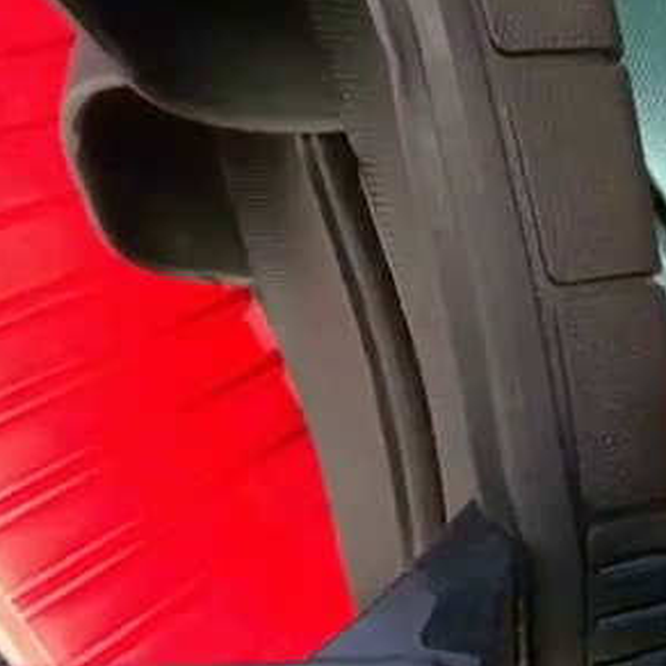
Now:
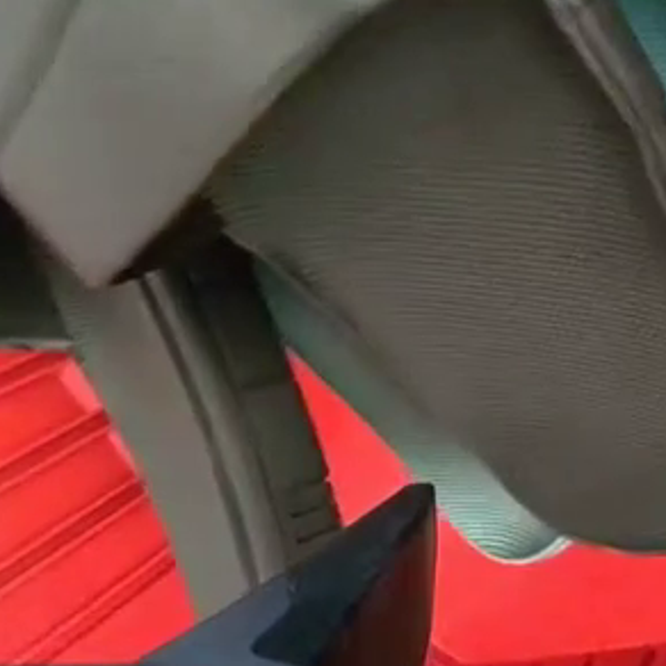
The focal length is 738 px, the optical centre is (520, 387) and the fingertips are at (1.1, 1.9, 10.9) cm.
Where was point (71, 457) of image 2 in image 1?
[242, 397]
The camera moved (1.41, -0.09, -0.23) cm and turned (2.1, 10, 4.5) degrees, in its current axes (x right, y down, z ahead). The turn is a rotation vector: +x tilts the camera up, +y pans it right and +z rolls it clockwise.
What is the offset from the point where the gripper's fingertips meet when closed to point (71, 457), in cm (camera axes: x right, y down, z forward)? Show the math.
In image 1: (242, 397)
Lens distortion: small, but the point shifts too little to triangulate reliably
Depth ≈ 29.1 cm
Right of the camera ≈ -17.9 cm
Down from the camera ≈ 2.8 cm
From the fingertips = (right, down, depth) − fingertips = (-17.9, 2.8, 29.1) − (1.1, 1.9, 10.9) = (-19.0, 0.9, 18.2) cm
Between the fingers? no
